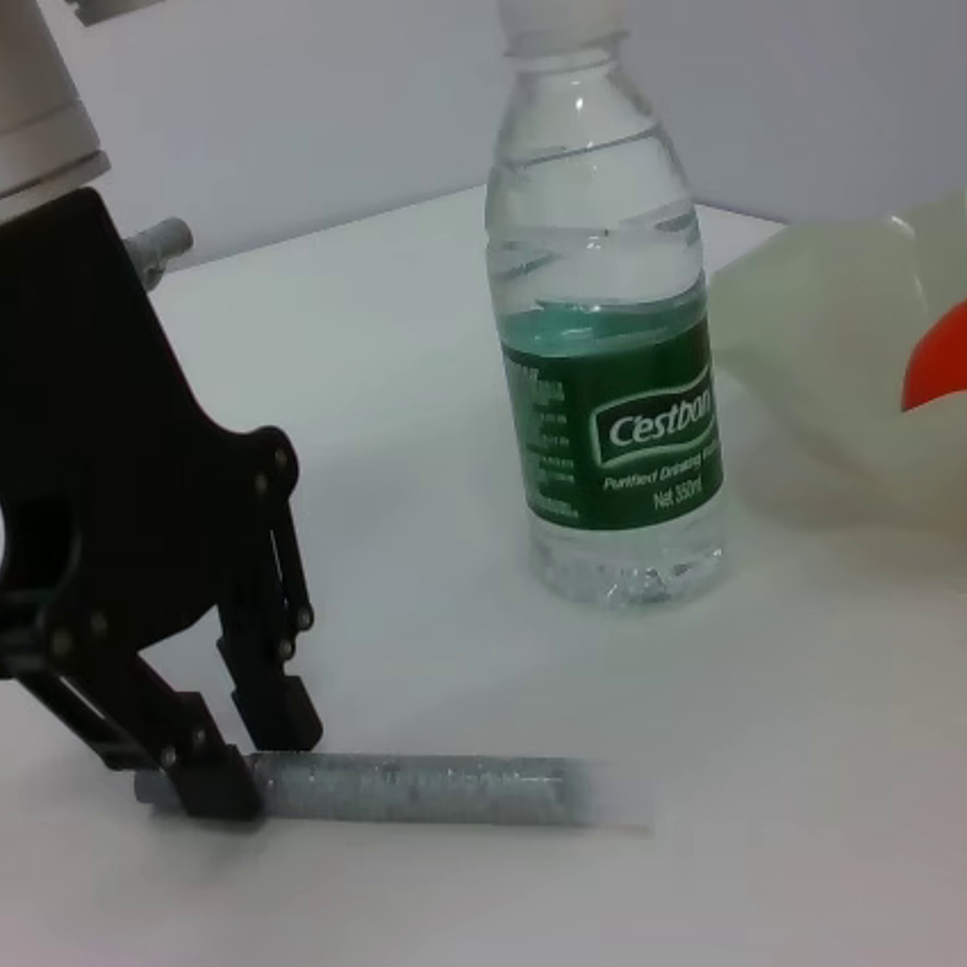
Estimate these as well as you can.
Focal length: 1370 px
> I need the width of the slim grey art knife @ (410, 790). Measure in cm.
1.6 centimetres
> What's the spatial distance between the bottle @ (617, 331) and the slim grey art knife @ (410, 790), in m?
0.132 metres
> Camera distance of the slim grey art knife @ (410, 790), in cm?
34.8 centimetres
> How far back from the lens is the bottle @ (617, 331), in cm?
37.1 centimetres
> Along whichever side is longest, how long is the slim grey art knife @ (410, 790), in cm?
9.9 centimetres
